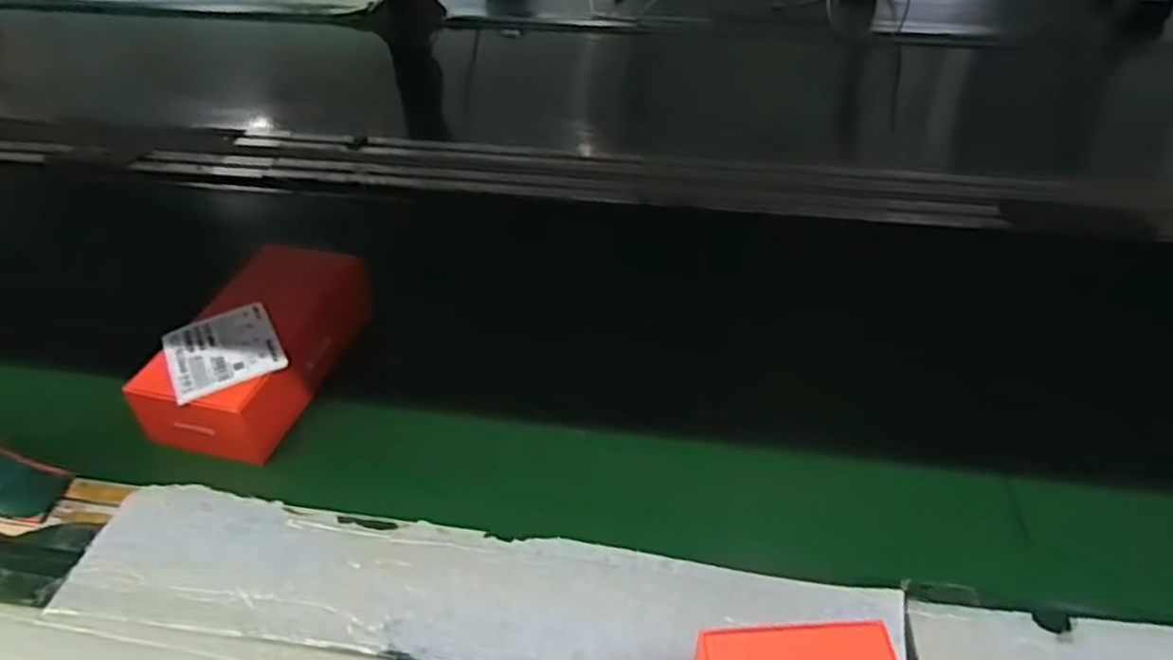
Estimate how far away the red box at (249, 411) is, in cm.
57.4
